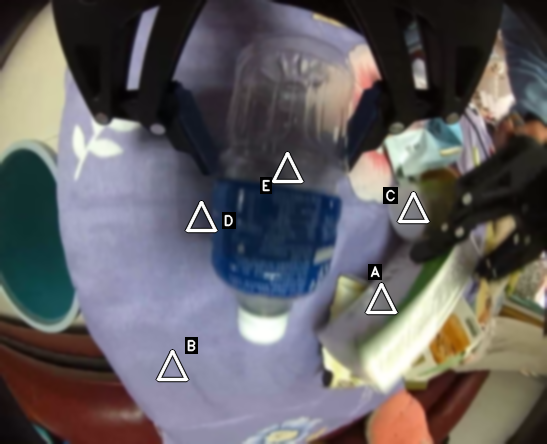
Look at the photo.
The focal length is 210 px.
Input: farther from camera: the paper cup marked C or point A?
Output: paper cup marked C
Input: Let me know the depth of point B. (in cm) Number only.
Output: 13.0
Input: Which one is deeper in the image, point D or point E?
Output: point D
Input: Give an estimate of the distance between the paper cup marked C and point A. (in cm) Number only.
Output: 8.8
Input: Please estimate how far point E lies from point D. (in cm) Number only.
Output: 6.7
